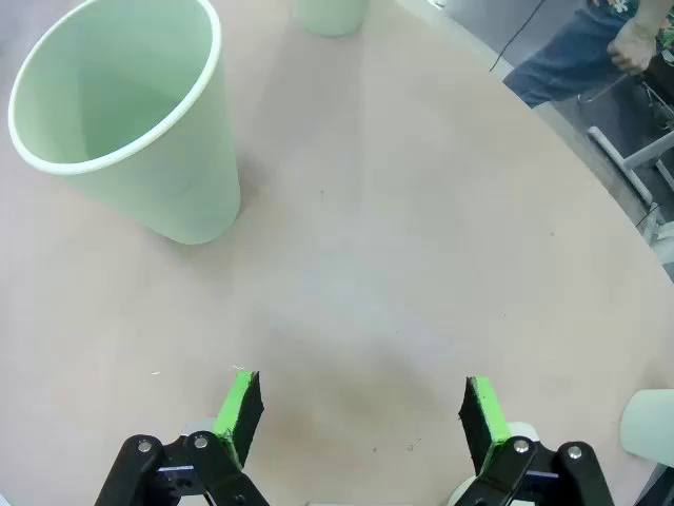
**Question:** Which is the more distant of pixel [417, 287] and pixel [86, 164]?
**Answer:** pixel [417, 287]

**Question:** Is it pixel [430, 74] or pixel [475, 36] that's farther from the camera?
**Answer:** pixel [475, 36]

**Question:** Camera-to-pixel [122, 158] range (mm)? Just the number.
**Answer:** 96

**Question:** Where along the depth axis is pixel [470, 468], counting from the camera (mm)? Just the number.
**Answer:** 252

**Question:** From the camera, how far is pixel [419, 235] (mm)? Just the number.
**Answer:** 275

